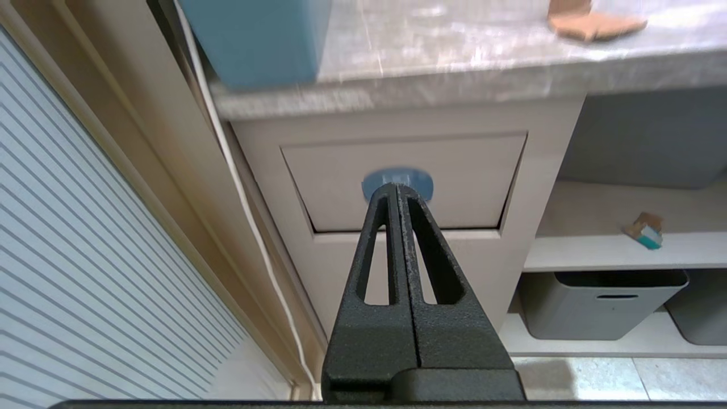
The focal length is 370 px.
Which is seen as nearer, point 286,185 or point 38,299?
point 38,299

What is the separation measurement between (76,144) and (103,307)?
6.23 inches

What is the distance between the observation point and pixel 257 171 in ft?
1.619

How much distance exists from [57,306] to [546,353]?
1.010m

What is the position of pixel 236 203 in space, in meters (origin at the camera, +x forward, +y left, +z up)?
(0.475, 0.166, 0.006)

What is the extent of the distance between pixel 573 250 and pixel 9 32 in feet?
2.575

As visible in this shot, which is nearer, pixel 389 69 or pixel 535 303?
pixel 389 69

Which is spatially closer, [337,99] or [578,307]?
[337,99]

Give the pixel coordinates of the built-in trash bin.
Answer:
[406,182]

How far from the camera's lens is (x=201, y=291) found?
1.725 feet

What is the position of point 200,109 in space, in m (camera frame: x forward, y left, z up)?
(0.369, 0.165, 0.099)

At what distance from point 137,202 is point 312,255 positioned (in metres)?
0.307

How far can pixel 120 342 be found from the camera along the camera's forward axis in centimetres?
38.0

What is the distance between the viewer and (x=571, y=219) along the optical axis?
2.357 ft

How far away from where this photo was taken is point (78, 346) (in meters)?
0.333

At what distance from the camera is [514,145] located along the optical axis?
44.6 centimetres

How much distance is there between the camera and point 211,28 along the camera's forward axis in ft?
1.006

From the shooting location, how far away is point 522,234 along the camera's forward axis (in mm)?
569
